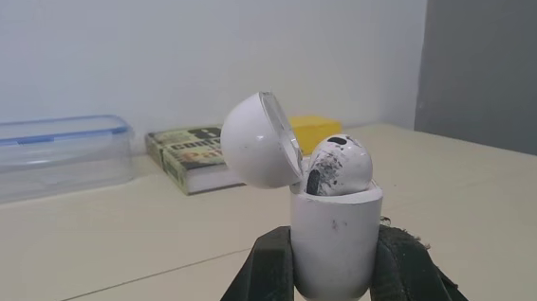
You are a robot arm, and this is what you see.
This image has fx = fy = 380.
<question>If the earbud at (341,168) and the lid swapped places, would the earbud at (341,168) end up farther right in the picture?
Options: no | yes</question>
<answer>no</answer>
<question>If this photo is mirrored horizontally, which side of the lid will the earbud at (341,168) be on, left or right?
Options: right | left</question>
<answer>left</answer>
